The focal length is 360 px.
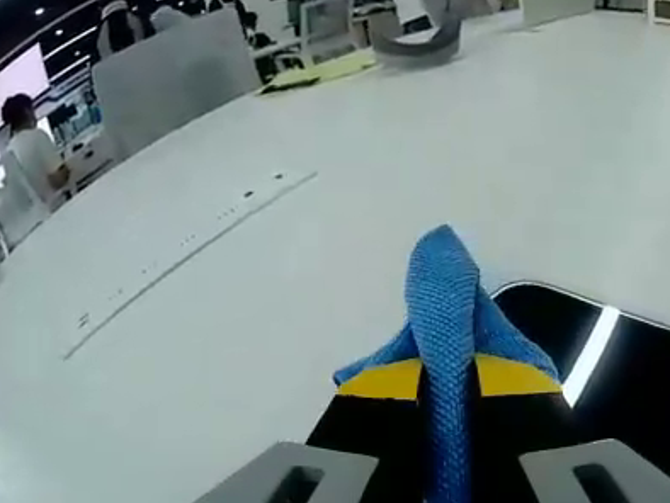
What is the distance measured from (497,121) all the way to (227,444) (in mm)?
331

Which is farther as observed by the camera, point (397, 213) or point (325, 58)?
point (325, 58)

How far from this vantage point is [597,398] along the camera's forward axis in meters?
0.094

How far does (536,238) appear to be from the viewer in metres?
0.170

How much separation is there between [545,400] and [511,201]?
161 millimetres

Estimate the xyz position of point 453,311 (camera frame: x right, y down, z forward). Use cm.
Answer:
(3.9, 2.1, 11.5)

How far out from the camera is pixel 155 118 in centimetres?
81.2

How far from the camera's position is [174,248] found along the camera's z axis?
29.5 cm

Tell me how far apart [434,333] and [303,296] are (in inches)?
3.97

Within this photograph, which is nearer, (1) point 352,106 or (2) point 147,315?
(2) point 147,315

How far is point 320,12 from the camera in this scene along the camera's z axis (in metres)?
2.066

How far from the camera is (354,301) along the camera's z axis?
0.184 meters

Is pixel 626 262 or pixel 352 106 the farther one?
pixel 352 106

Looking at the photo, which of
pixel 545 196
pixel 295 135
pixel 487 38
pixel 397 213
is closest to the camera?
pixel 545 196

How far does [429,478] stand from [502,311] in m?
0.084

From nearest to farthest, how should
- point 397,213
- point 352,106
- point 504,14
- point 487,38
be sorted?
1. point 397,213
2. point 352,106
3. point 487,38
4. point 504,14

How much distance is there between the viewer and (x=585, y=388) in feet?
0.325

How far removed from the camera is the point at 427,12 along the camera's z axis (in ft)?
3.810

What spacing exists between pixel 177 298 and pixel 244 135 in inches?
13.30

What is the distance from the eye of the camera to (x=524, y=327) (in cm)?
12.9

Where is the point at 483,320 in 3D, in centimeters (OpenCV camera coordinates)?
(5.4, 2.7, 12.5)

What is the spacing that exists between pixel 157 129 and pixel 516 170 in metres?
0.885

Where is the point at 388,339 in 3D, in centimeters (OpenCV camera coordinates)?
(2.3, 4.0, 15.9)
